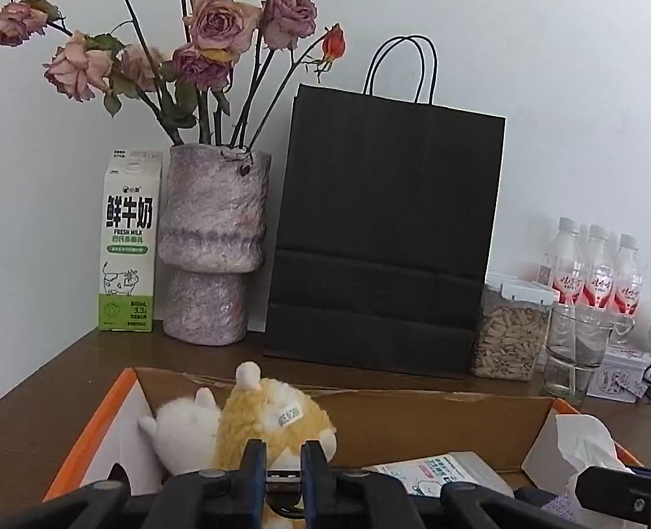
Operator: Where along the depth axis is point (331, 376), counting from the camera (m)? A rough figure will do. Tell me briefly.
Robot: Roughly 0.54 m from the viewpoint.
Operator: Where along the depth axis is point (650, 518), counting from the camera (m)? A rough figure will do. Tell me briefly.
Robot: Roughly 0.14 m from the viewpoint.
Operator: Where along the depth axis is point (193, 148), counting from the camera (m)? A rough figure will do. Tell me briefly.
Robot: Roughly 0.54 m from the viewpoint.
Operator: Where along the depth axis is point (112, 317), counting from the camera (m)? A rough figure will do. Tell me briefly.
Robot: Roughly 0.58 m from the viewpoint.
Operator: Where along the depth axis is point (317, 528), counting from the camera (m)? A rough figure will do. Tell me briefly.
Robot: Roughly 0.09 m from the viewpoint.
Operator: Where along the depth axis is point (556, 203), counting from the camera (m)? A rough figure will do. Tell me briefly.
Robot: Roughly 0.68 m from the viewpoint.
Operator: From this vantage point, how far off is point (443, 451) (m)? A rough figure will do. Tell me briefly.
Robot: Roughly 0.35 m from the viewpoint.
